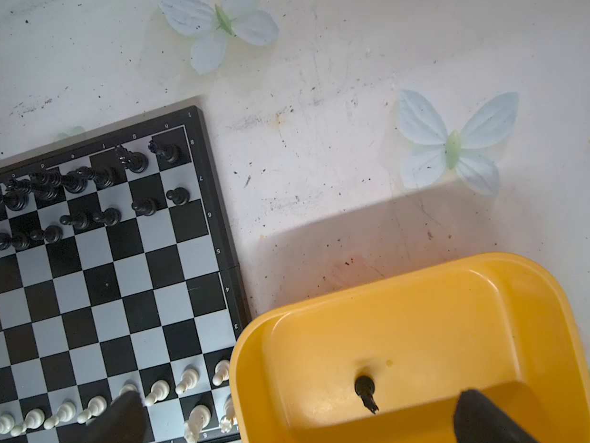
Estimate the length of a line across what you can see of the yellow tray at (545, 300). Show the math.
Real size ≈ 24.5 cm
Opposite edges: (238, 422), (584, 354)
Size in pixels = √((584 − 238)² + (422 − 354)²) = 353 px
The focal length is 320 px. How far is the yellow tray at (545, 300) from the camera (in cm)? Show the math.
Depth = focal length × real size / size in pixels = 320 × 24.5 / 353 = 22.2 cm
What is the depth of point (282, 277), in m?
0.301
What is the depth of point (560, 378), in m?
0.237
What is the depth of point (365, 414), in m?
0.291
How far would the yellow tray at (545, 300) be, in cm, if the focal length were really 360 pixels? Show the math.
Depth = focal length × real size / size in pixels = 360 × 24.5 / 353 = 25.0 cm
